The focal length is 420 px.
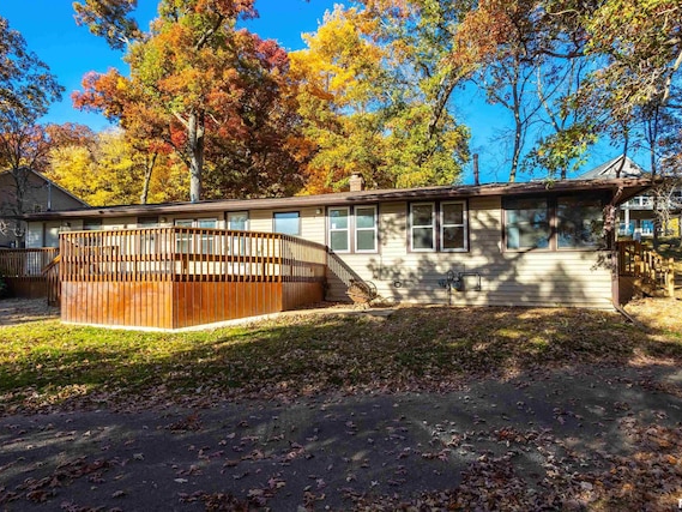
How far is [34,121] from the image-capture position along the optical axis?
70.1 feet

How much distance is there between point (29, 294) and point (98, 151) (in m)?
21.4

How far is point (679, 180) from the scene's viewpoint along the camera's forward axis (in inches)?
345

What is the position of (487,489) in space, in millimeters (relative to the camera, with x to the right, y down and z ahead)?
(1029, 1647, 2951)

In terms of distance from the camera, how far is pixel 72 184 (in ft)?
96.5

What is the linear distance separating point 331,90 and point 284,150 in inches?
167

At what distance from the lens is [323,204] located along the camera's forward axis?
41.9 feet

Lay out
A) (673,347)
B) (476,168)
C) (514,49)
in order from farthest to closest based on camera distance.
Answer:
(476,168)
(514,49)
(673,347)

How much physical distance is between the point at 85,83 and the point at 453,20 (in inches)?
775

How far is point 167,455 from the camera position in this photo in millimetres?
3483

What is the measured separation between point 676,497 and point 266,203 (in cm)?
1174

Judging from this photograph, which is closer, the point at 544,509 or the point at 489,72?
the point at 544,509

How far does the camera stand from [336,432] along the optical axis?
3.98 metres

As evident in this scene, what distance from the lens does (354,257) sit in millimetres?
12664

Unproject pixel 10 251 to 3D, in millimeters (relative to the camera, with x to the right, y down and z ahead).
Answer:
(-11474, -168, 14244)

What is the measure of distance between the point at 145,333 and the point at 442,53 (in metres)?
17.2

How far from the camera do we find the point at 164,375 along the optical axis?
5727 millimetres

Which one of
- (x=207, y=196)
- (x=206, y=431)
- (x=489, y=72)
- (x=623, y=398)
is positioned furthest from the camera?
(x=207, y=196)

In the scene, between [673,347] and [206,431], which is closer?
[206,431]

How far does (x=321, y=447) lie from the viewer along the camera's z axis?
12.0 feet

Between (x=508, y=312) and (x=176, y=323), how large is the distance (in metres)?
7.49

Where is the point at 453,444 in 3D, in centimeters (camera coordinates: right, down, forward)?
(100, 167, 371)

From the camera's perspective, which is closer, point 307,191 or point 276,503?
point 276,503
